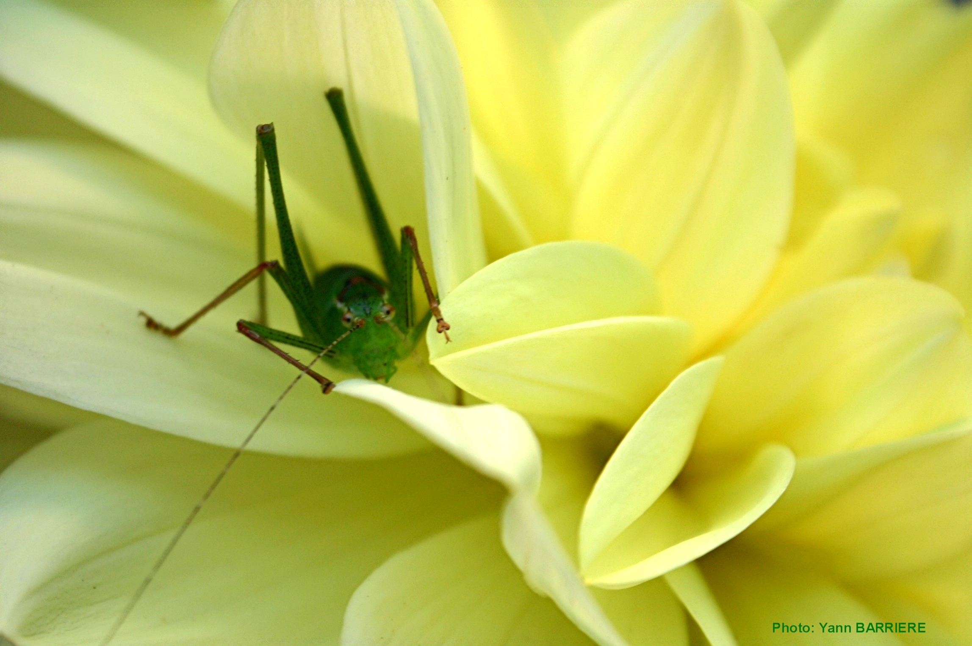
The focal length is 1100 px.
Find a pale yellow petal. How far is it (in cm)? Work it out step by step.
Pixel: (561, 336)
Endpoints: (430, 328), (685, 344)
Span in the image = sqrt((685 - 430)^2 + (344 - 328)^2) = 256 px
Physical span ≈ 1.3 cm
Depth = focal length * physical span / span in the image = 1100 * 1.3 / 256 = 5.6 cm
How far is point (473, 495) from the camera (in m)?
0.066
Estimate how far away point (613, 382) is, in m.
0.059
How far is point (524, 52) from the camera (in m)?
0.067
